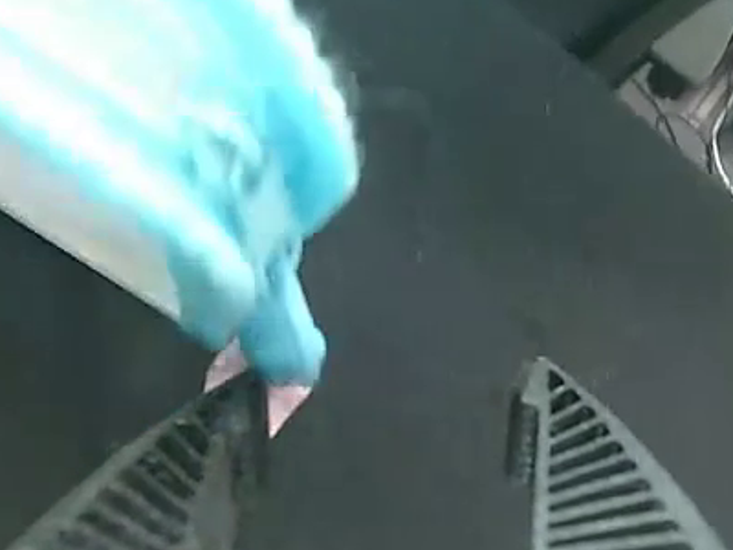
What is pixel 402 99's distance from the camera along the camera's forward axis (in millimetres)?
328

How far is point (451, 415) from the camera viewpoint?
0.885ft

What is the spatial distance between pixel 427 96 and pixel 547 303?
0.10 m

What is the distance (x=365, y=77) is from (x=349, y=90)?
0.43 inches

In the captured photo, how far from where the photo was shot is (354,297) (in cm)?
27.9

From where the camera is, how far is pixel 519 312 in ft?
0.98

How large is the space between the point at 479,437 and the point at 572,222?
103 millimetres

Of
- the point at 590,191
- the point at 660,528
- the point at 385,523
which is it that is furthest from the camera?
the point at 590,191

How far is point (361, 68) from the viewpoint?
32.9cm

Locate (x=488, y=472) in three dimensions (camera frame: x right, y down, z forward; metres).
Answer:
(0.039, 0.063, 0.265)

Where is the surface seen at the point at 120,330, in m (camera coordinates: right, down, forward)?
(-0.074, 0.017, 0.248)

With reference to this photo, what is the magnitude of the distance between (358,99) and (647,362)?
0.15 metres

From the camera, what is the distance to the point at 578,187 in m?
0.34

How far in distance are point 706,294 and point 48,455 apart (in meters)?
0.25

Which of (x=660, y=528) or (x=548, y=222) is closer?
(x=660, y=528)

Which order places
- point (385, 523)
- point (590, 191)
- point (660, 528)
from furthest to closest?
point (590, 191), point (385, 523), point (660, 528)

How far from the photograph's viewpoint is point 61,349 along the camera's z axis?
0.24 metres

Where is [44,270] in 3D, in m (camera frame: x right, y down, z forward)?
(-0.097, -0.001, 0.250)

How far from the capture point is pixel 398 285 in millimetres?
287

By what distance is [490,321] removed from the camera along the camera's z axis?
0.959 ft

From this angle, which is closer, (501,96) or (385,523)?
(385,523)

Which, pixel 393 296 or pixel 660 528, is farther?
pixel 393 296

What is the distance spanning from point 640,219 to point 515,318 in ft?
0.27
